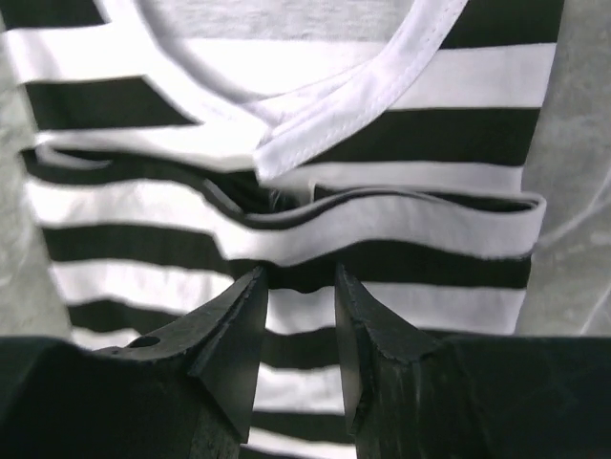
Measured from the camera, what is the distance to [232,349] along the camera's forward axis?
0.301 ft

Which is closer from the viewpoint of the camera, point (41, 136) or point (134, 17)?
point (134, 17)

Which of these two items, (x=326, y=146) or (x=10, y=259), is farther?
(x=10, y=259)

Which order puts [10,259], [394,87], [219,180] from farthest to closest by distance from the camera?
[10,259]
[219,180]
[394,87]

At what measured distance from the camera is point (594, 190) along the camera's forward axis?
136mm

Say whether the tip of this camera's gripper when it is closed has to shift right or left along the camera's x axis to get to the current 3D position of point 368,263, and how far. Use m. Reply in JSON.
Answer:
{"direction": "right", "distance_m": 0.027}

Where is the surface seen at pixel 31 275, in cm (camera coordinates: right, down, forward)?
(-15.1, 2.6, 19.9)

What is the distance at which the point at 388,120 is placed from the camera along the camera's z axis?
5.27 inches

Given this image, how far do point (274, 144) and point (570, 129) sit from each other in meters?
0.105

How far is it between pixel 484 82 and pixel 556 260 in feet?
0.248

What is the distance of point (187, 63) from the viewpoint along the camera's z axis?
146 mm

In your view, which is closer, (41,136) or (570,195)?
(570,195)

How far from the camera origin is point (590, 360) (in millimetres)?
32

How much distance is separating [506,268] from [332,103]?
8.8 centimetres

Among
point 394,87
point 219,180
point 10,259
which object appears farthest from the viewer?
point 10,259

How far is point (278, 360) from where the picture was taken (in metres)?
0.167

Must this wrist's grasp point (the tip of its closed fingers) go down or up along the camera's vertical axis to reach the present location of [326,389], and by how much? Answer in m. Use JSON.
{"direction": "down", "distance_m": 0.054}

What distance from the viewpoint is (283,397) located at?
0.171 meters

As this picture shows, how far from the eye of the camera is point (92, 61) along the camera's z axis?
14.6 cm

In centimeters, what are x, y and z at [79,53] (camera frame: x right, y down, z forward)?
(-9.2, -6.8, 14.6)

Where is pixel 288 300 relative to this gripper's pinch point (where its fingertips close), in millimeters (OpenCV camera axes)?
(-5, 12, 9)

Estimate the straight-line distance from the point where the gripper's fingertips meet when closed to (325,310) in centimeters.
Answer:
2.2

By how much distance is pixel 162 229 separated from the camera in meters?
0.157

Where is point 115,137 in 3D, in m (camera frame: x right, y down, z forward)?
(-0.081, -0.037, 0.152)

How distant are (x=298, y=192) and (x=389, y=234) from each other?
39mm

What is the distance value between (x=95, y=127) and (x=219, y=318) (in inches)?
4.35

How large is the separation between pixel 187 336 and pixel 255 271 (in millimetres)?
59
